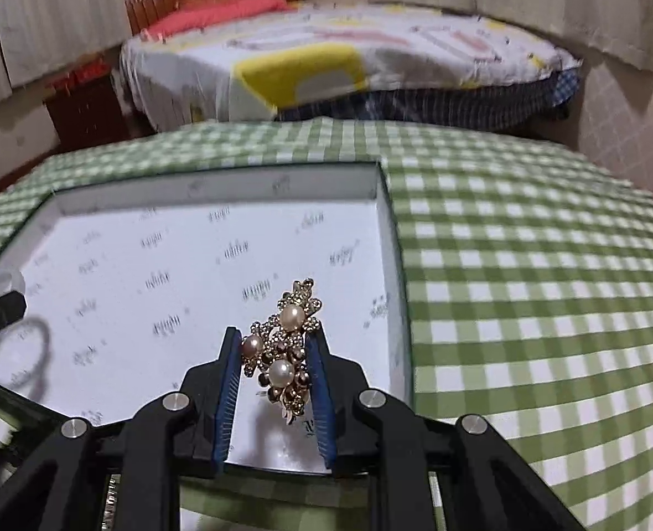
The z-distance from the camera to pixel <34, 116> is 1.517 meters.
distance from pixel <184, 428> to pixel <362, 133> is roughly 0.404 meters
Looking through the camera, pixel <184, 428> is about 0.068 meters away.
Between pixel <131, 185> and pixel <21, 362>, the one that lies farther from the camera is pixel <131, 185>.
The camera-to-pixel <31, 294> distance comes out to 0.204 meters.
